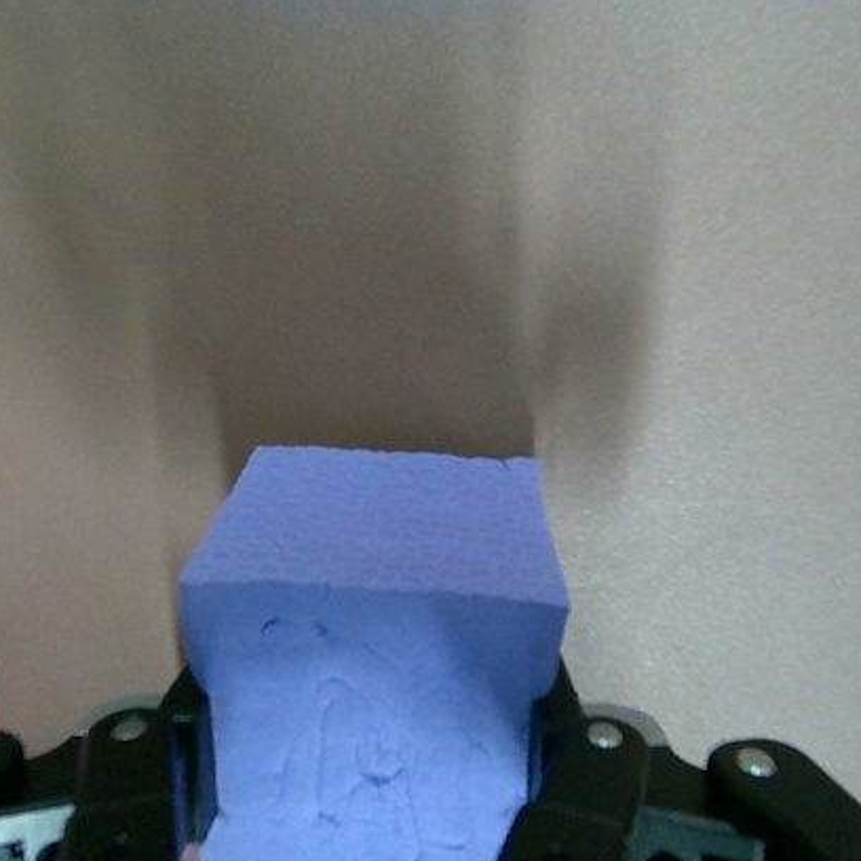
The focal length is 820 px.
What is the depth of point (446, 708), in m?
0.124
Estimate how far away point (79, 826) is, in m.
0.087
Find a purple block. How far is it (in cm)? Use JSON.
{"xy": [374, 600], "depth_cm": 12.0}
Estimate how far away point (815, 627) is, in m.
0.184
